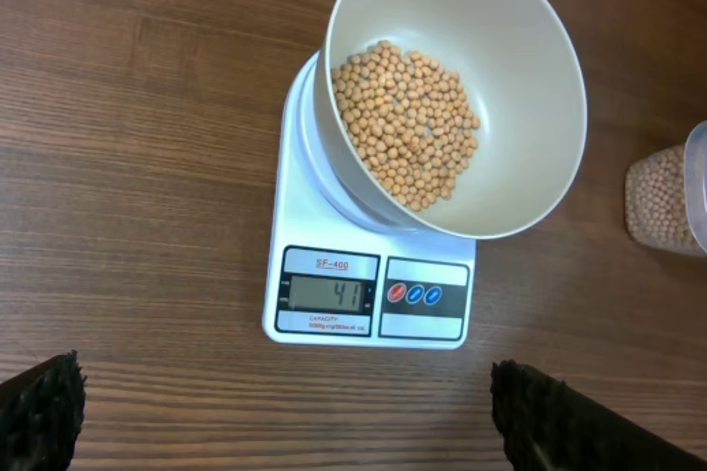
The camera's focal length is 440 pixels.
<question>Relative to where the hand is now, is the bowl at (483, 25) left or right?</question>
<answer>Right, I think.</answer>
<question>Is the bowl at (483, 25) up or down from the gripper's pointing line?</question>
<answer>In the gripper frame, the vertical direction toward the bowl at (483, 25) is up.</answer>
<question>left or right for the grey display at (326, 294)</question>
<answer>The answer is right.</answer>
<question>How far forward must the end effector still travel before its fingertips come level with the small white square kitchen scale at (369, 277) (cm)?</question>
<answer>Still 18.0 cm.</answer>
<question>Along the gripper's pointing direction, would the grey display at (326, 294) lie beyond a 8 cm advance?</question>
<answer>yes</answer>
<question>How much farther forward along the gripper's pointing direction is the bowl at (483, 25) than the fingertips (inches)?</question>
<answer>Around 9.6 in forward.</answer>
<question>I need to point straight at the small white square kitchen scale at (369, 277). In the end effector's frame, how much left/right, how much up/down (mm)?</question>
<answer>Shift 47 mm right and 89 mm down.</answer>
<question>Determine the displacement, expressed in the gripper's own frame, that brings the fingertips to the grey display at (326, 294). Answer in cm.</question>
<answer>Move 1.8 cm right, 9.4 cm down and 16.8 cm forward.</answer>
